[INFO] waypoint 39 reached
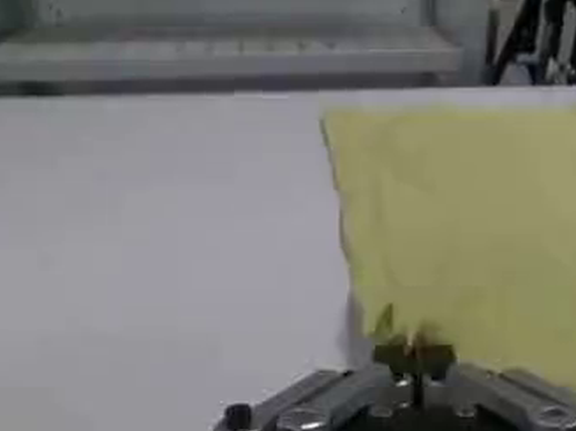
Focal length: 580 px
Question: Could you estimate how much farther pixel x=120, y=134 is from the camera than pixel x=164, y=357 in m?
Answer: 0.265 m

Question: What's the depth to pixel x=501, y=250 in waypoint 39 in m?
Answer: 0.336 m

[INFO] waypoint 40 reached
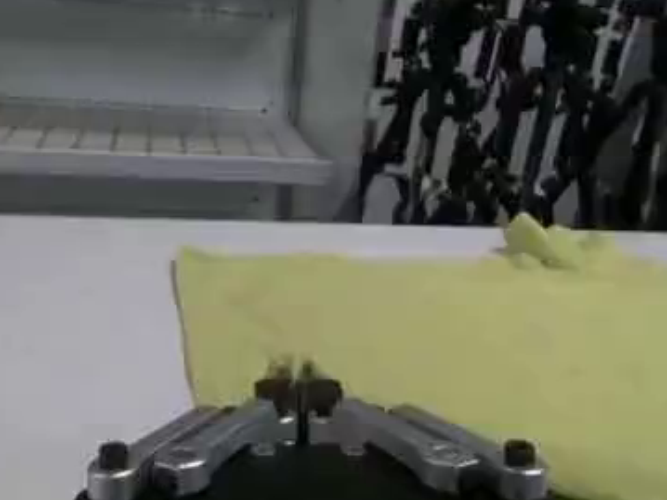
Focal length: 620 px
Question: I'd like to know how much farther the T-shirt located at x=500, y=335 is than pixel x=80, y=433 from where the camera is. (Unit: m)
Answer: 0.149 m

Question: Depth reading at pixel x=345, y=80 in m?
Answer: 0.993 m

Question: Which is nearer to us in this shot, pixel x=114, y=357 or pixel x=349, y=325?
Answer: Pixel x=114, y=357

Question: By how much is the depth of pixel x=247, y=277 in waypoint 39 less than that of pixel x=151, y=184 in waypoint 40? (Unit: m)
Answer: 0.938 m

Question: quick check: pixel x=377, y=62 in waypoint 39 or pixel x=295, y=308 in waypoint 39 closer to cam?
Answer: Pixel x=295, y=308 in waypoint 39

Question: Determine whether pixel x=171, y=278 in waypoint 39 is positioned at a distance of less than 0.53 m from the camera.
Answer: Yes

